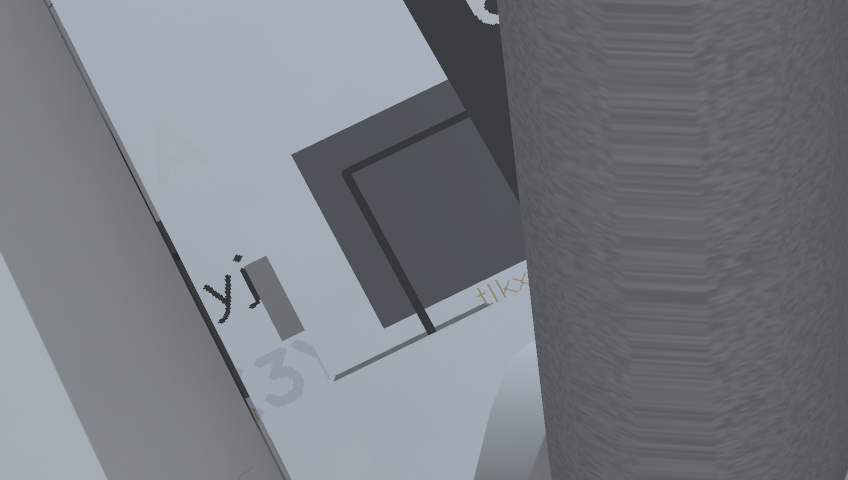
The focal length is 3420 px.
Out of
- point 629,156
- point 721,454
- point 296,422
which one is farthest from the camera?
point 296,422

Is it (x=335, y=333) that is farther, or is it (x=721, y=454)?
(x=335, y=333)

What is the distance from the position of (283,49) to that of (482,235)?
6.7 cm

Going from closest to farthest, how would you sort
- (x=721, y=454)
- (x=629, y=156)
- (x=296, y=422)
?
(x=629, y=156) → (x=721, y=454) → (x=296, y=422)

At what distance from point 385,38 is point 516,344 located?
0.271 feet

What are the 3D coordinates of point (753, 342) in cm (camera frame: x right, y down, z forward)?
(4.1, 1.3, 42.2)

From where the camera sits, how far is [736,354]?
1.388 feet

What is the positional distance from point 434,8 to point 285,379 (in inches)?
3.72

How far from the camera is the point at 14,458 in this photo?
2.414 ft

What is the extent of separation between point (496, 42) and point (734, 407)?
32.4 centimetres

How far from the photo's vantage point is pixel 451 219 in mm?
728

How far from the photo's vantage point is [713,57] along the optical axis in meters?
0.38

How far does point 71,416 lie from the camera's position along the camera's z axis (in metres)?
0.74

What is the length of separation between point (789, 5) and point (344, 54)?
375mm

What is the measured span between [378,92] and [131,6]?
63 millimetres

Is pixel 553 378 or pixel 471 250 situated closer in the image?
pixel 553 378

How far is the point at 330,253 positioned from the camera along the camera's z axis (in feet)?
2.39

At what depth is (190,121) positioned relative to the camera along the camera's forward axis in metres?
0.75

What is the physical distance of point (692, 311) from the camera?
1.363 ft

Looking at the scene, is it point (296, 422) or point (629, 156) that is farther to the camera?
point (296, 422)

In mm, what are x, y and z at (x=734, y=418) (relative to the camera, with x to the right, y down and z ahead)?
(39, 23, 433)

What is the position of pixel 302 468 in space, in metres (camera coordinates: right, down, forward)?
(-0.025, 0.047, 0.705)

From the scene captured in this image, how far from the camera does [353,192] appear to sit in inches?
28.93
